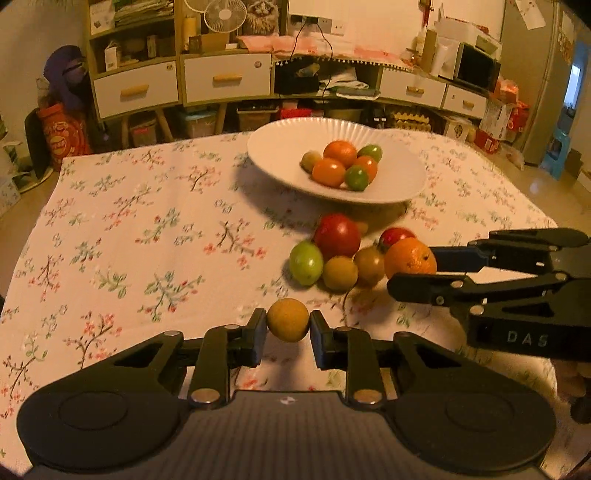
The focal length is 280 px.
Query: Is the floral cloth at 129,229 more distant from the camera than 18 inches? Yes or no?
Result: No
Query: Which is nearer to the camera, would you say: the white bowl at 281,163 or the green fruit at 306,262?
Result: Going with the green fruit.
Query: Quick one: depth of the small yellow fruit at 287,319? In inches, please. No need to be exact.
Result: 5 inches or so.
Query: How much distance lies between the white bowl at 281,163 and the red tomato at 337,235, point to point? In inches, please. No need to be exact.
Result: They're about 5 inches apart.
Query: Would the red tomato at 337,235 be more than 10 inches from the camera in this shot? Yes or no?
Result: No
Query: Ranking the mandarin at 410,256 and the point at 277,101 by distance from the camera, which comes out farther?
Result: The point at 277,101 is further away.
